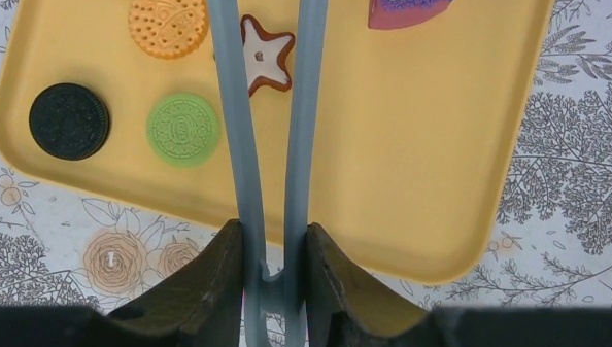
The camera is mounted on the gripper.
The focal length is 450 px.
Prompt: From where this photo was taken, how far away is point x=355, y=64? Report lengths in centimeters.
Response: 28 cm

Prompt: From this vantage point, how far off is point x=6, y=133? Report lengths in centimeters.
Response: 26 cm

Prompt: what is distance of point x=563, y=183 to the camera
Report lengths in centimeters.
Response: 29 cm

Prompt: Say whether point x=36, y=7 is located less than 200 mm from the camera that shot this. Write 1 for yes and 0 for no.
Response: 0

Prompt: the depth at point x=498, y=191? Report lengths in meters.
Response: 0.27 m

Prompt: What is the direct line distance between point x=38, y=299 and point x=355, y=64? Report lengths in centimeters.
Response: 25 cm

